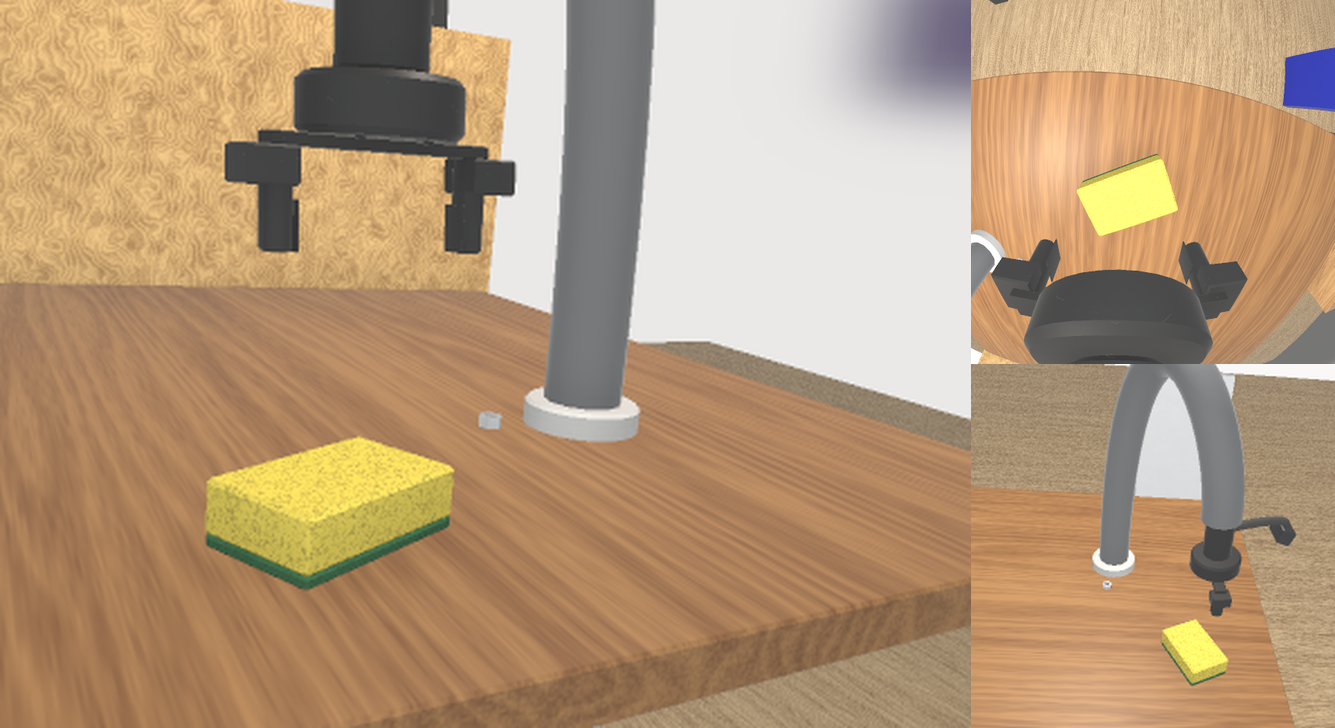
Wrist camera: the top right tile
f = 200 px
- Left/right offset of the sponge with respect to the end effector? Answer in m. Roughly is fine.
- 0.01 metres right
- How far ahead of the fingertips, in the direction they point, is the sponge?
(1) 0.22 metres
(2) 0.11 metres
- 2
